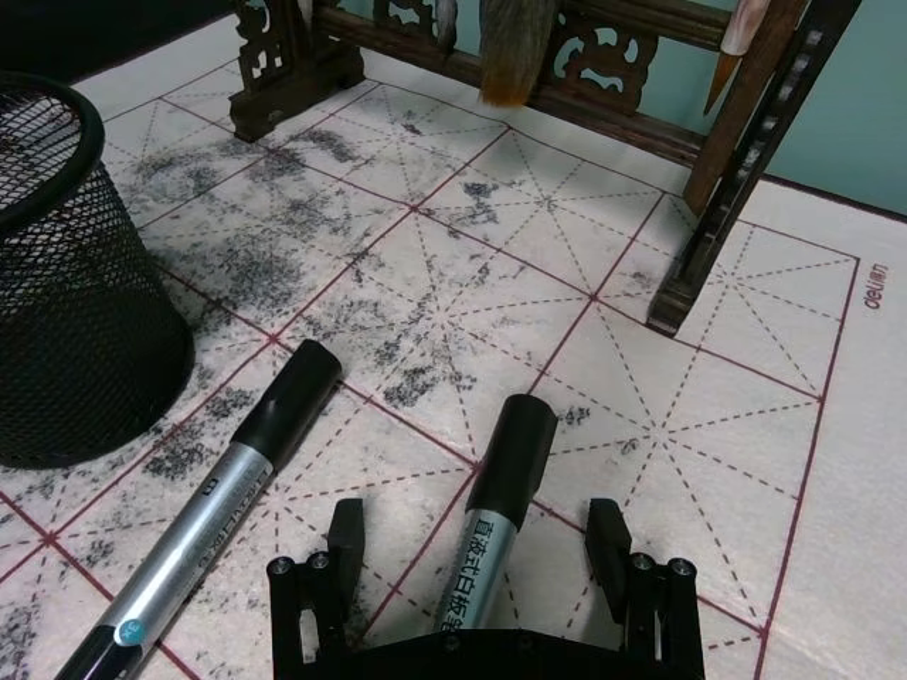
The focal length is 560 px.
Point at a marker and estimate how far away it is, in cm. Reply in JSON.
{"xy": [269, 435], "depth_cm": 18.6}
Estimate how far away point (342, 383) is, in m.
0.217
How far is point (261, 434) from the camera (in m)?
0.185
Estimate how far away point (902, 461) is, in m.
0.200
